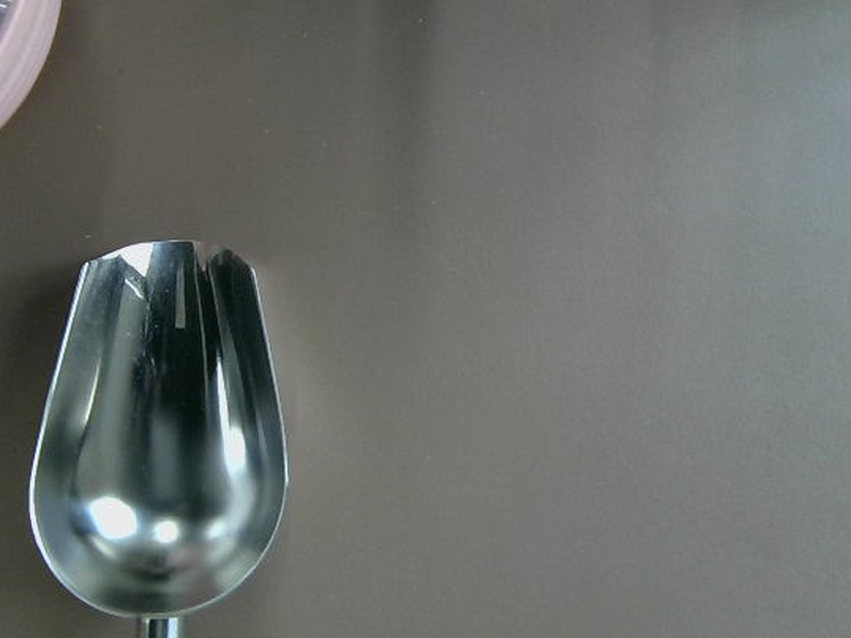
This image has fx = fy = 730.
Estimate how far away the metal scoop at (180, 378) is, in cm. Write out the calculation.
Actual span ≈ 14.5 cm
Edge pixels: (130, 614), (209, 247)
Span in pixels = √((209 − 130)² + (614 − 247)²) = 375 px
Depth = focal length × actual span / span in pixels = 730 × 14.5 / 375 = 28.2 cm
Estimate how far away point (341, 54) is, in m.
0.32
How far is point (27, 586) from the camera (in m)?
0.31
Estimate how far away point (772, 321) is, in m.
0.33
